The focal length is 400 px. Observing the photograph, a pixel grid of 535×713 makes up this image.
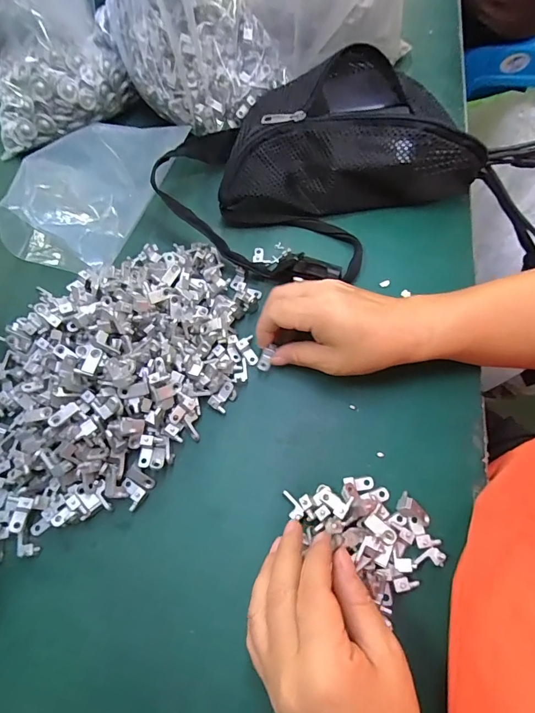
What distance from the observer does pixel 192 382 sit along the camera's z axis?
12.93 inches

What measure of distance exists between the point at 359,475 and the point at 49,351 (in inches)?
10.84

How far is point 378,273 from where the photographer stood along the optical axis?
1.228 ft

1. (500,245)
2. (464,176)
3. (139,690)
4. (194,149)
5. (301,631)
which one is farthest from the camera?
(500,245)

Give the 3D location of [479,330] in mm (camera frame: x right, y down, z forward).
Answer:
(152, -19, 287)

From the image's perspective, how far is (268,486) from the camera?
1.002 ft

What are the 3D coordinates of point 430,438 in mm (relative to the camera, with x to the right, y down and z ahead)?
(128, 65, 316)

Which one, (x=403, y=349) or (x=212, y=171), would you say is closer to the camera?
(x=403, y=349)

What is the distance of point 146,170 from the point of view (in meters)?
0.411

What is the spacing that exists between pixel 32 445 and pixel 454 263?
1.280ft

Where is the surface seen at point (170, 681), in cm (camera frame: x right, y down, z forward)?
(-6.3, 21.2, 26.1)

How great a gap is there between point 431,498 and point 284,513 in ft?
0.360

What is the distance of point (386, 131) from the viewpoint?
346mm

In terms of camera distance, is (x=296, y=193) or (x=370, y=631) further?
(x=296, y=193)

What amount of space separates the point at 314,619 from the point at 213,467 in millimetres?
135

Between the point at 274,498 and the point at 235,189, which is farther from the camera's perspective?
the point at 235,189

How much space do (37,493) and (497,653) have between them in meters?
0.313

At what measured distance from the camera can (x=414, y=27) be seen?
49.7cm

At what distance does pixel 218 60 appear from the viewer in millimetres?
427

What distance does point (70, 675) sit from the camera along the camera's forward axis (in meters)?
0.265

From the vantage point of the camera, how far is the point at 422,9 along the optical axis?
510 mm

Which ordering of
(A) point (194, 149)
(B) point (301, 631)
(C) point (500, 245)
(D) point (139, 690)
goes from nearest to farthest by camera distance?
(B) point (301, 631)
(D) point (139, 690)
(A) point (194, 149)
(C) point (500, 245)

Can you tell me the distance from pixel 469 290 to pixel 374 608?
234 millimetres
